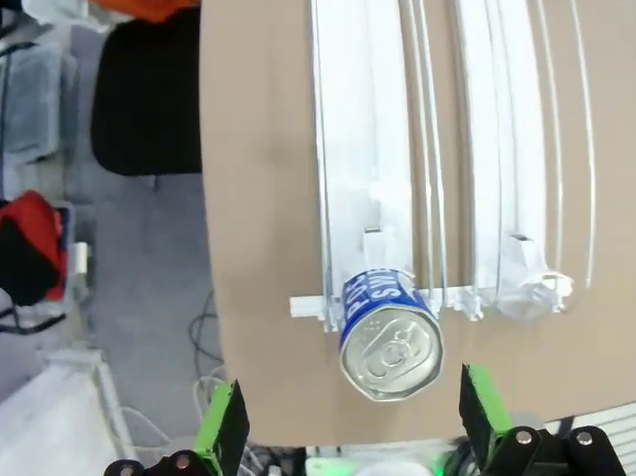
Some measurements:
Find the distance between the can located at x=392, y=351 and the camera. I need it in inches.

7.4 in

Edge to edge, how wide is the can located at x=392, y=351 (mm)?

48 mm

